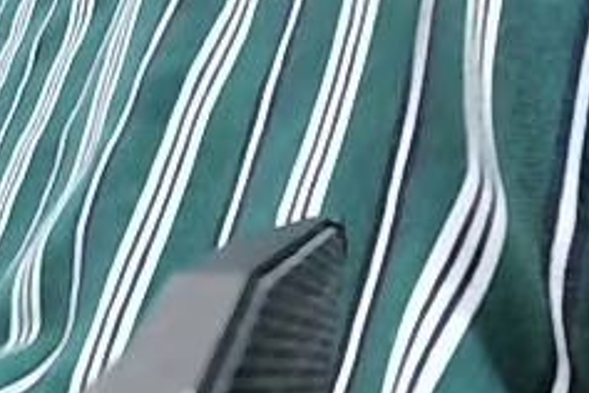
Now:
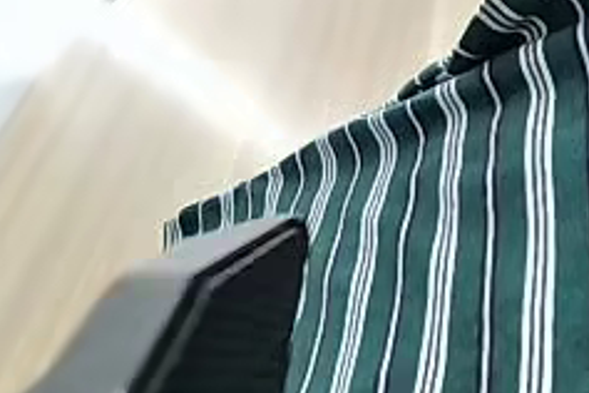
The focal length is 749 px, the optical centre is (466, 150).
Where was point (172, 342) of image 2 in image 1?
on the gripper
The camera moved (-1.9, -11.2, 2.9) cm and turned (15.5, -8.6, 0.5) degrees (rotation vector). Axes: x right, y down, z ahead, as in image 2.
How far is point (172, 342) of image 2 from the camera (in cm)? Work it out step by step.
In image 1: it moves with the camera, so can't triangulate
Depth: about 6.7 cm
